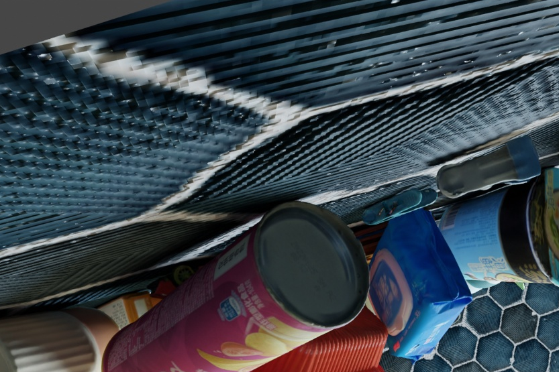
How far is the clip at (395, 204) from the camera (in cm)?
42.9
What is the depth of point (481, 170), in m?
0.34
